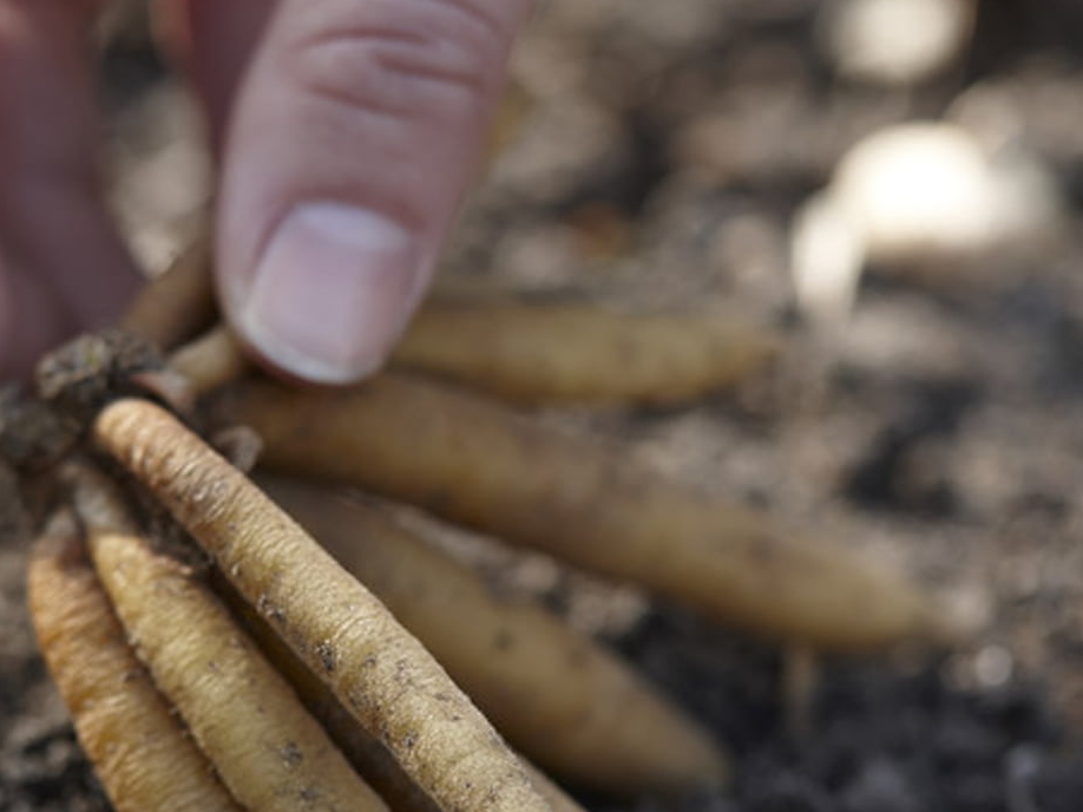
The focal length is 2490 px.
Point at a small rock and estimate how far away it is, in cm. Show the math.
Pixel: (919, 211)
Edge pixels: (791, 251), (1049, 169)
Apparent size = sqrt((1049 - 791)**2 + (251 - 169)**2) = 271 px
Actual size ~ 3.1 cm
Depth = focal length * actual size / apparent size = 2490 * 3.1 / 271 = 28.5 cm
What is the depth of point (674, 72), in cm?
32.2
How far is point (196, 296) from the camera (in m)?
0.20
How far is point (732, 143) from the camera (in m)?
0.31
